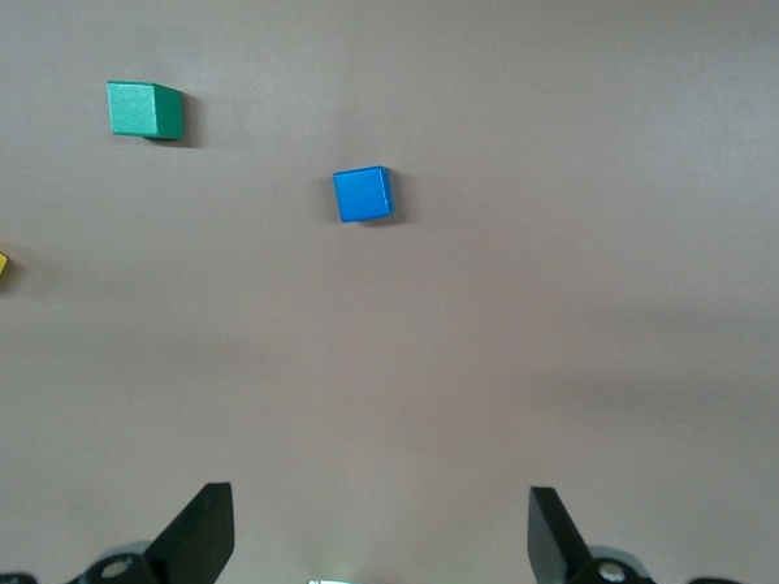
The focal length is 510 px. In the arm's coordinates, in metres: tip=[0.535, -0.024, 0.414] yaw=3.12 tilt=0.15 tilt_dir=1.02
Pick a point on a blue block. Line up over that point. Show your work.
Blue block: pixel (362, 189)
Where the gripper would land: (433, 277)
Error right in the image ≈ -0.068 m
Error up in the image ≈ 0.098 m
Image right, in the arm's axes = (cos(yaw), sin(yaw)) = (cos(3.12), sin(3.12)) = (-1.000, 0.022)
Image up, in the arm's axes = (-sin(yaw), cos(yaw)) = (-0.022, -1.000)
Move = error right × image right + error up × image up = -0.068 × (-1.000, 0.022) + 0.098 × (-0.022, -1.000) = (0.066, -0.099) m
New position = tip + move = (0.535, -0.024) + (0.066, -0.099) = (0.601, -0.123) m
Length of the move = √(0.066² + (-0.099)²) = 0.119 m
Lined up already (within 0.02 m)? 0.119 ≥ 0.02, so no
